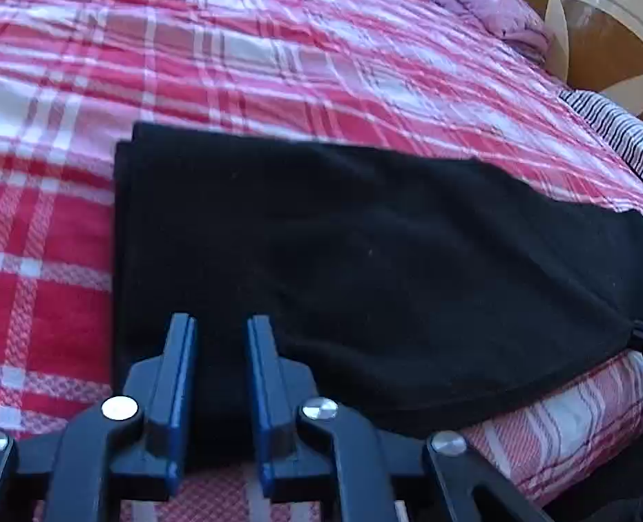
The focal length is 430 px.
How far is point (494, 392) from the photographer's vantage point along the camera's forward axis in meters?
0.17

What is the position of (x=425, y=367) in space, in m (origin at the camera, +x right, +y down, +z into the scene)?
(0.041, 0.041, 0.156)

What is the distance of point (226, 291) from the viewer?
0.452 ft

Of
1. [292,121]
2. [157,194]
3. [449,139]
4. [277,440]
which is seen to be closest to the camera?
[277,440]

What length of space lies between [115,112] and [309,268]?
0.12m

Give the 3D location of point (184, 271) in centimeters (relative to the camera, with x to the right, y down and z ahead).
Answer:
(-4.5, 0.4, 13.5)

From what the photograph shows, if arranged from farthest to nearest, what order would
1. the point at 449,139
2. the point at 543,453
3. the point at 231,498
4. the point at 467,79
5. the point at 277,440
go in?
the point at 467,79 → the point at 449,139 → the point at 543,453 → the point at 231,498 → the point at 277,440

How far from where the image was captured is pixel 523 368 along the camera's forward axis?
0.610 feet

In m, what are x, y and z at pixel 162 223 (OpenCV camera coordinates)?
(-0.055, -0.013, 0.140)

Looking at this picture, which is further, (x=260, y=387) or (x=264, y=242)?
(x=264, y=242)

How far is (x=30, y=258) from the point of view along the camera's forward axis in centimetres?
11.7

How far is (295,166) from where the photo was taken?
184 millimetres

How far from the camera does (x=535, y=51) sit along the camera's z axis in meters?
1.30

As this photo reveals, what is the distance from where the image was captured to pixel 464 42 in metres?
0.85

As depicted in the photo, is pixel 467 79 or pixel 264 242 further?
pixel 467 79

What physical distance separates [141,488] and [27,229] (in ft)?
0.35

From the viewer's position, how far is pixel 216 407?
0.12m

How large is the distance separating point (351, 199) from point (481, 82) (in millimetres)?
538

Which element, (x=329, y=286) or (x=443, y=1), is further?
(x=443, y=1)

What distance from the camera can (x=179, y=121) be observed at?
20.2cm

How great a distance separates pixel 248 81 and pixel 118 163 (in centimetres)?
14.6

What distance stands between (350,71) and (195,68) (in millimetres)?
171

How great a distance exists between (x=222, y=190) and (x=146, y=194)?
3.0 centimetres
